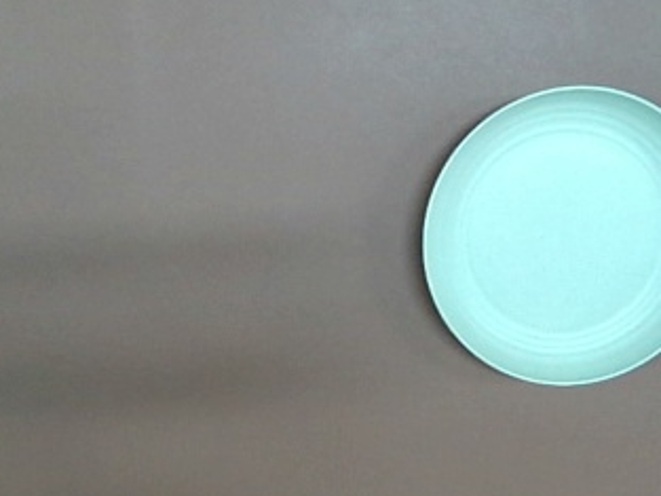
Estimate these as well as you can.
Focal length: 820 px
Question: camera to the spot at pixel column 231, row 112 distance pls
(Unit: inches) Number only.
Answer: 24.2

Question: Along the viewing direction, how far away is the spot at pixel column 567, row 161, in inches? Number only.
Answer: 24.1

Question: Camera-to-spot at pixel column 383, row 222 range, in inches? Number only.
Answer: 24.6

Question: What depth does the camera see the spot at pixel column 427, row 163 at, in inches? Number only.
Answer: 24.3

Question: Along the viewing direction, how far away is the spot at pixel column 598, row 359, in inches? Number only.
Answer: 24.5

Question: In this picture, how far from the camera is the spot at pixel column 77, row 260, in inches? Number only.
Answer: 24.9

